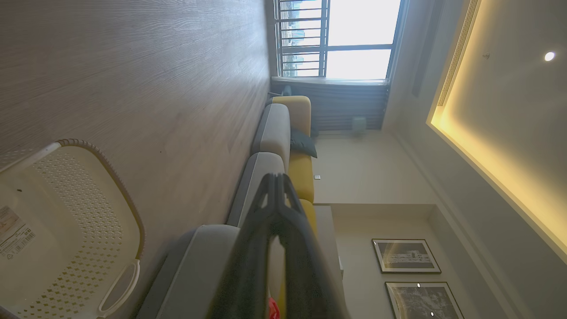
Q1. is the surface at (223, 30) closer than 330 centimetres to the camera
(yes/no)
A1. yes

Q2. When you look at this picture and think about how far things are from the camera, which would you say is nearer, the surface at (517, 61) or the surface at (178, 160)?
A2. The surface at (178, 160) sits closer.

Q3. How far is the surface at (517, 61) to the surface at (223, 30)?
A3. About 295 centimetres apart.

